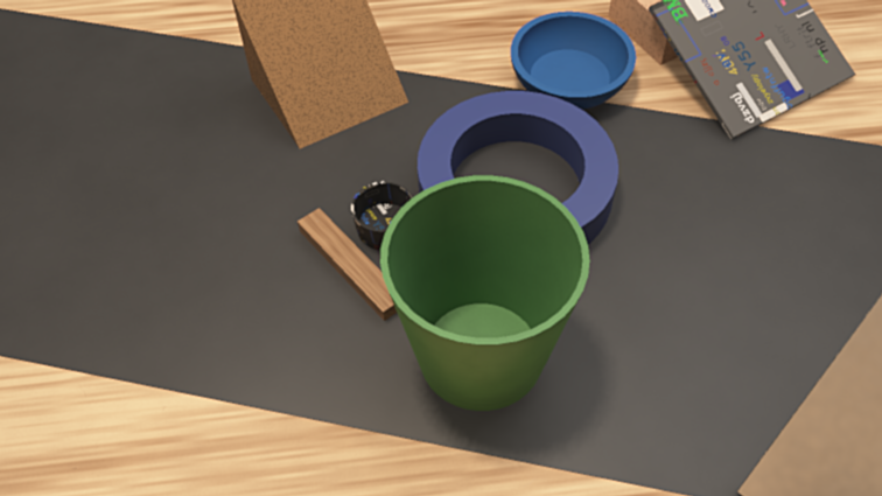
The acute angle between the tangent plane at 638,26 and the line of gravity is 0°.
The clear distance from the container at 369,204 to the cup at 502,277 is 45 millimeters.
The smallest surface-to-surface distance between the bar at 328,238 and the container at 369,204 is 7 millimeters.
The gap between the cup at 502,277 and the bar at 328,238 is 16 millimeters.
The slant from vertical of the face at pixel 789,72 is 68°.
